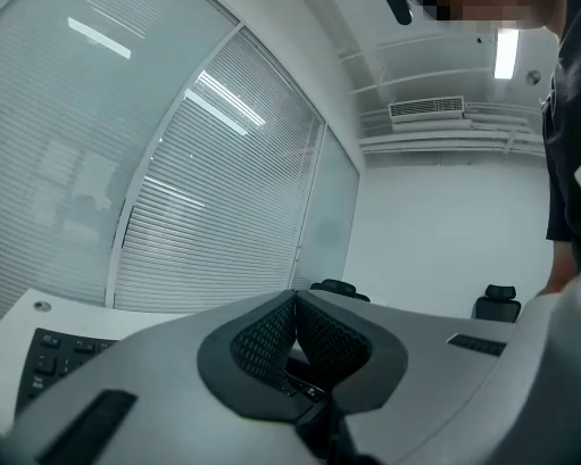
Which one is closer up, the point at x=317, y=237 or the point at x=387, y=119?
point at x=317, y=237
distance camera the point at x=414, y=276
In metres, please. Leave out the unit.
1.62
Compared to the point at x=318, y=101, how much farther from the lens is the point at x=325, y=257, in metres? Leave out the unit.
0.41
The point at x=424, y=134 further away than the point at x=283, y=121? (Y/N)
Y
